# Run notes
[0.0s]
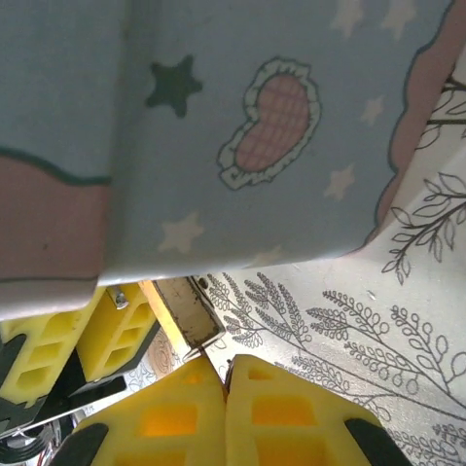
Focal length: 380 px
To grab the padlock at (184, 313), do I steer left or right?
left
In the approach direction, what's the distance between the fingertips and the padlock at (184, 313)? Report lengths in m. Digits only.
0.01
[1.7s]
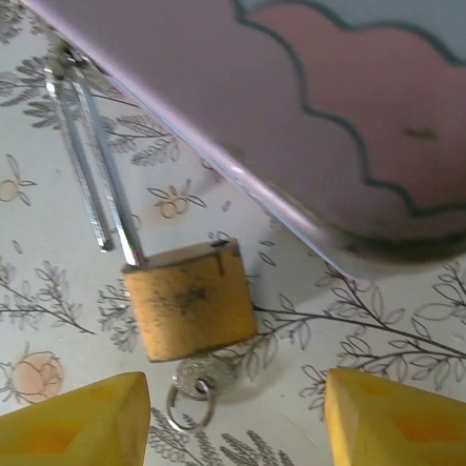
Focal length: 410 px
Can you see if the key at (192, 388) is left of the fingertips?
Yes.
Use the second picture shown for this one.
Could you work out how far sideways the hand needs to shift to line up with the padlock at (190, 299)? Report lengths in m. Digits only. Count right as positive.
-0.01
